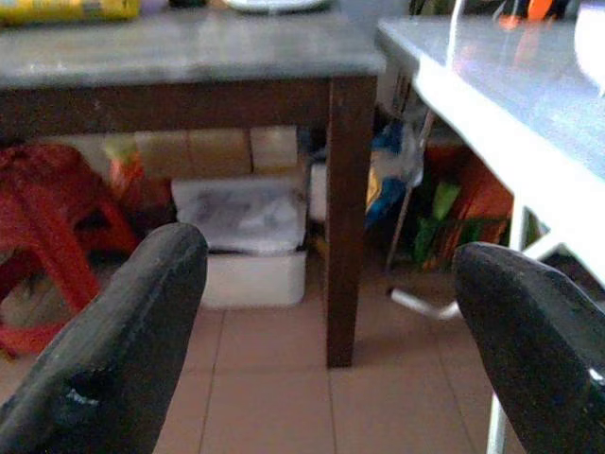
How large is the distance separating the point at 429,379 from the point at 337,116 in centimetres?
66.6

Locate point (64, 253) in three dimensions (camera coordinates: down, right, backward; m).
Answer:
(0.062, -0.517, -0.819)

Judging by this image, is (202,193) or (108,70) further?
(202,193)

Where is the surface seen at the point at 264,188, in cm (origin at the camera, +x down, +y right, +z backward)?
(-10.0, -11.5, -107.1)

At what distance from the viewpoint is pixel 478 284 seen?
0.091 m

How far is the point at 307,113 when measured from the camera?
1.721ft

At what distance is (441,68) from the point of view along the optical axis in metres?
0.439

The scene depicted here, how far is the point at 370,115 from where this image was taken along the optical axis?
52.8cm

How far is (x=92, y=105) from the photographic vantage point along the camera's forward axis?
0.499 meters

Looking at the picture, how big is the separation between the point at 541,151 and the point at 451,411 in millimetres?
739

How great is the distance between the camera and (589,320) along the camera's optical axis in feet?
0.213

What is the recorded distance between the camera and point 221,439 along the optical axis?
79.8 cm

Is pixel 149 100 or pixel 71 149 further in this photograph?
pixel 71 149

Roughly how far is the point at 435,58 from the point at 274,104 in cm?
21.1

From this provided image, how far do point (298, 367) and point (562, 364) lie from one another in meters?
0.917

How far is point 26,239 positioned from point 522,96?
885mm

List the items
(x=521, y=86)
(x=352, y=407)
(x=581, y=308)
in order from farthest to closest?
1. (x=352, y=407)
2. (x=521, y=86)
3. (x=581, y=308)

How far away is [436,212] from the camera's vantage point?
3.266 feet

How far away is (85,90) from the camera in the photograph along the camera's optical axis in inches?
19.05

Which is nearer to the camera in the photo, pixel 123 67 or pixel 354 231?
pixel 123 67

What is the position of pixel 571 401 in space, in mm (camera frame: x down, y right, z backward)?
(29, 43, -61)

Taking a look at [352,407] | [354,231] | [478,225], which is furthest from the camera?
[478,225]

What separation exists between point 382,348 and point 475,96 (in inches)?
28.69
